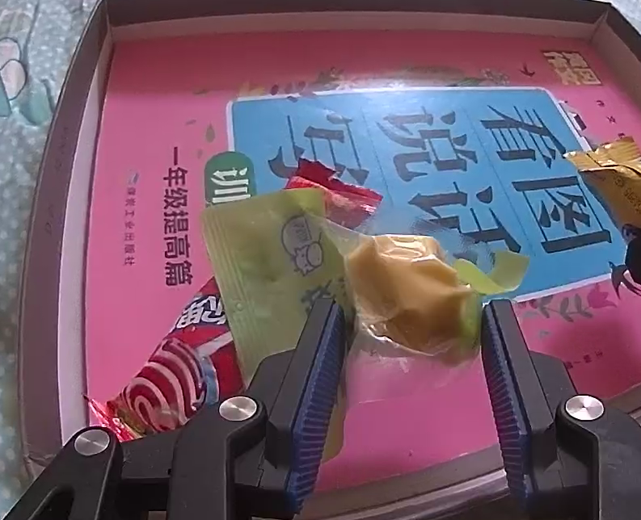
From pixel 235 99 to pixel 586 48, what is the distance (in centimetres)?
21.8

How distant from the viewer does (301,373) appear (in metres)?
0.095

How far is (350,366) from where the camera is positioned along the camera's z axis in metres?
0.115

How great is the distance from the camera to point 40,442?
112mm

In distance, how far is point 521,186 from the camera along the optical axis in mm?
199

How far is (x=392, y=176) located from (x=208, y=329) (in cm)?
10.0

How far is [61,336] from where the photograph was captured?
0.140 meters

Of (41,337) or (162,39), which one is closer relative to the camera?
(41,337)

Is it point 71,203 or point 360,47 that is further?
point 360,47

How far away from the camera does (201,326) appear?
0.444 ft

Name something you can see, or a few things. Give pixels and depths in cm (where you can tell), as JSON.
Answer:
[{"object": "red-and-white candy packet", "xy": [177, 359], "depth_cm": 13.1}, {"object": "clear-wrapped yellow cake", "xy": [406, 291]}, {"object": "box lid", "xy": [72, 149], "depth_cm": 17.0}]

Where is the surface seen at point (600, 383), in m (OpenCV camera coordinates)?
(0.098, 0.048, 0.156)

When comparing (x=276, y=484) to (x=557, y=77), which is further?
(x=557, y=77)

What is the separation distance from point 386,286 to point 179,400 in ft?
0.211

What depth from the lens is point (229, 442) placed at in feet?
0.255

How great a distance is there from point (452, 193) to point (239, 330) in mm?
106

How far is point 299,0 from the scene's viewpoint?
0.731ft

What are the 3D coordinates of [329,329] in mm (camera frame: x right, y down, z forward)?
(2, 15, 109)
